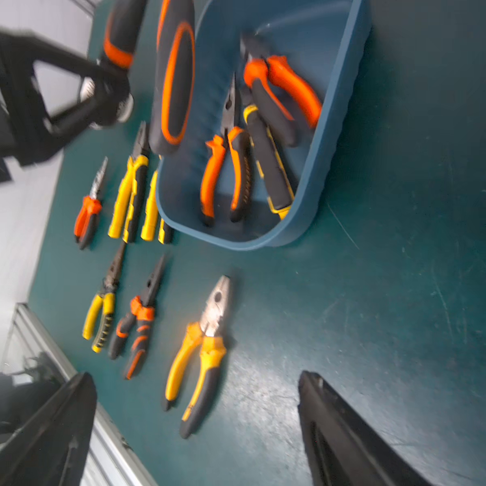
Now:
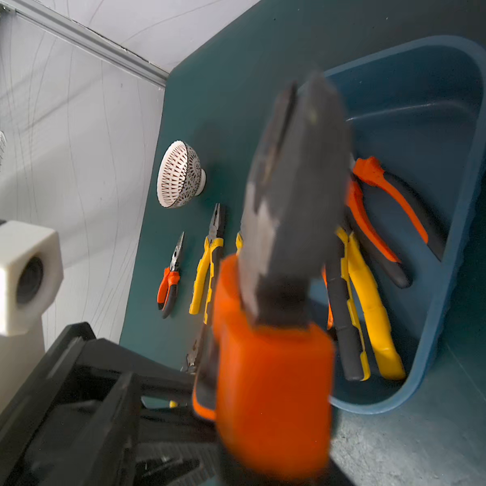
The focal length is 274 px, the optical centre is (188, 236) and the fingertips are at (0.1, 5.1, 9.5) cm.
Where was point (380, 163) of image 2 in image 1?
[287, 59]
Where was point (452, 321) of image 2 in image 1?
[332, 183]
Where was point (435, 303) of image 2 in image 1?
[312, 148]
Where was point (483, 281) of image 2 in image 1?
[354, 145]
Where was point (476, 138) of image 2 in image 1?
[348, 22]
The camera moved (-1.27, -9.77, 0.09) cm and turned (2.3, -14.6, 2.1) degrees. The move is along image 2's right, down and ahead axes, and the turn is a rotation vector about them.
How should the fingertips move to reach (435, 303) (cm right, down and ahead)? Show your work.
In image 1: (312, 148)
Lens distortion: small
Without the rotation = (312, 148) rotated by (-2.3, 14.6, -2.1) degrees = (403, 140)
Shift in y = 140 − 303 = -163 px
Pixels from centre = 140 − 236 = -96 px
Depth = (focal length × move down − pixels from centre × move ahead) ÷ shift = (274 × (-9.77) − (-96) × 0.09) ÷ (-163) = (-2676.98 − (-8.64)) ÷ (-163) = -2668.34 ÷ (-163) = 16.4 cm
Right of the camera ≈ 14.8 cm
Down from the camera ≈ 3.8 cm
From the fingertips = (right, down, depth) − fingertips = (14.8, 3.8, 16.4) − (0.1, 5.1, 9.5) = (14.7, -1.3, 6.9) cm
Between the fingers? no
